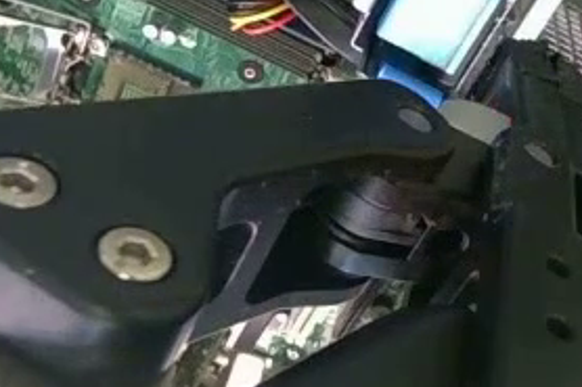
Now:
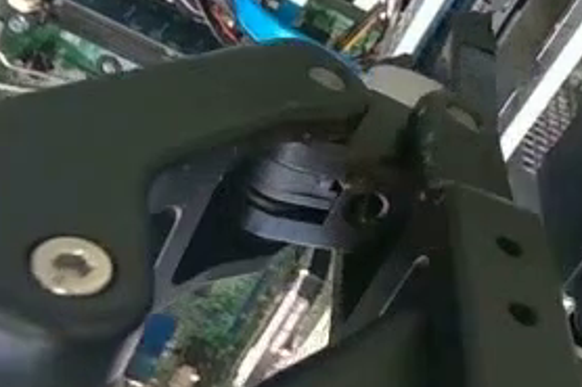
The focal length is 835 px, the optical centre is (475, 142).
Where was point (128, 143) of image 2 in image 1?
on the gripper
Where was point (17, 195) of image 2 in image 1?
on the gripper
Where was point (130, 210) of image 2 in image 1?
on the gripper
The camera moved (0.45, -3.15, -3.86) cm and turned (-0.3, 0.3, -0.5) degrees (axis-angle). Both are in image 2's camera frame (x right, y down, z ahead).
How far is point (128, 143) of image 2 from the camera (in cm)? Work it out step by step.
Match in image 1: it moves with the camera, so can't triangulate
Depth by eye ≈ 8.1 cm
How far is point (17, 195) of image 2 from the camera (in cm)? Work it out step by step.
Match in image 1: it moves with the camera, so can't triangulate
Depth by eye ≈ 6.9 cm
